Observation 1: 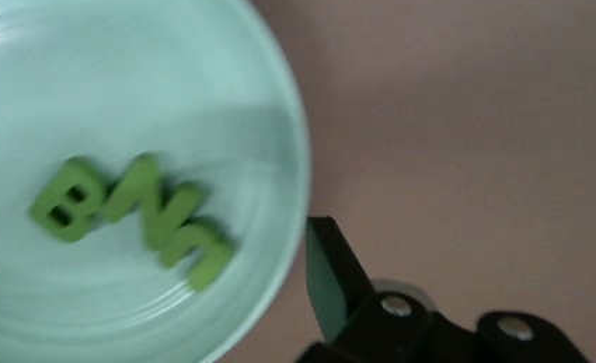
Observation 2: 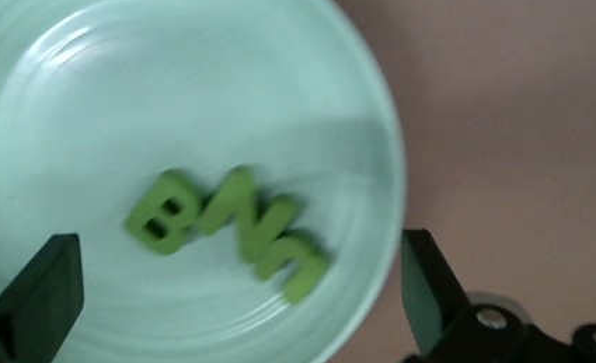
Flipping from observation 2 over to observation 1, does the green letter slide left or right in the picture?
left
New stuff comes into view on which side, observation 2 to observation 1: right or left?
right
